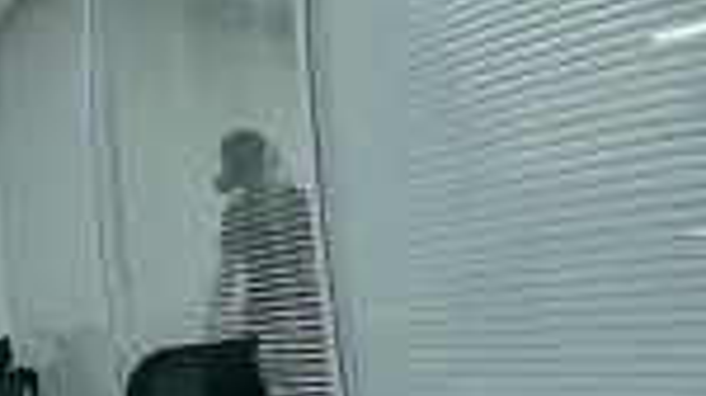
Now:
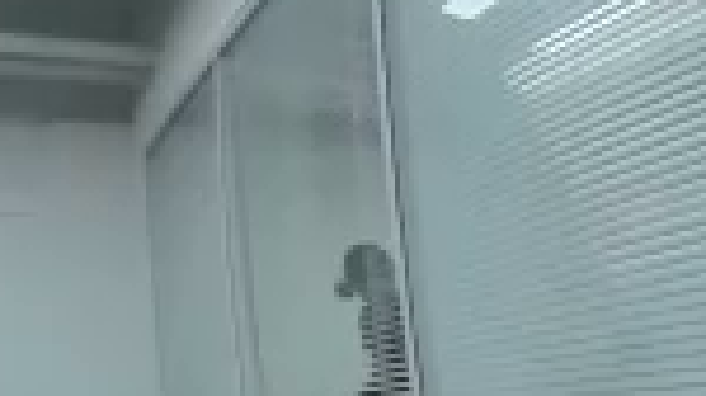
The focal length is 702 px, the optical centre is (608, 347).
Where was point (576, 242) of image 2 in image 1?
[527, 121]
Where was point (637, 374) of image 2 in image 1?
[593, 267]
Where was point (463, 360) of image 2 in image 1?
[379, 252]
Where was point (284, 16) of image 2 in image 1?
out of view
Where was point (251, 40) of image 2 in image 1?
out of view
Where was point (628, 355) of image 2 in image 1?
[583, 247]
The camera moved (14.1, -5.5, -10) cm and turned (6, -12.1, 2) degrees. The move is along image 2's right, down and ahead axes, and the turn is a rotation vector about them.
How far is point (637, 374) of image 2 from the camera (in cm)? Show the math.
In image 1: (593, 267)
Lens distortion: small
With the camera's turn undone = (593, 267) rotated by (-6, 12.1, -2) degrees = (741, 338)
Shift in x = 741 - 637 = 104 px
Pixels from centre = 741 - 608 = 133 px
Depth = (focal length × move right - pixels from centre × move ahead) / shift = (702 × 14.1 - 133 × (-10)) / 104 = (9898.2 - (-1330)) / 104 = 11228.2 / 104 = 108.0 cm
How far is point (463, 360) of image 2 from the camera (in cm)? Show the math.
In image 1: (379, 252)
Lens distortion: too large to triangulate
Estimated depth ≈ 138.7 cm
